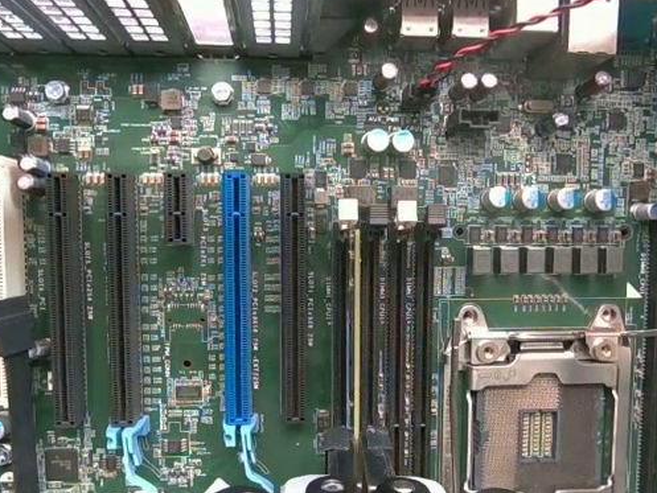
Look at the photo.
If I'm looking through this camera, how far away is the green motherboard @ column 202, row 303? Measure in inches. 7.5 in
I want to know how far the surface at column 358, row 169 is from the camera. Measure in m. 0.194 m
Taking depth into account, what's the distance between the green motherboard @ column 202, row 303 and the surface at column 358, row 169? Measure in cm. 7.6 cm
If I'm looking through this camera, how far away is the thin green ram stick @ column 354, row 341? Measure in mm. 188 mm
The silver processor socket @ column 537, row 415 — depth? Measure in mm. 200 mm
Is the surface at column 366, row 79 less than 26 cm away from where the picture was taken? yes
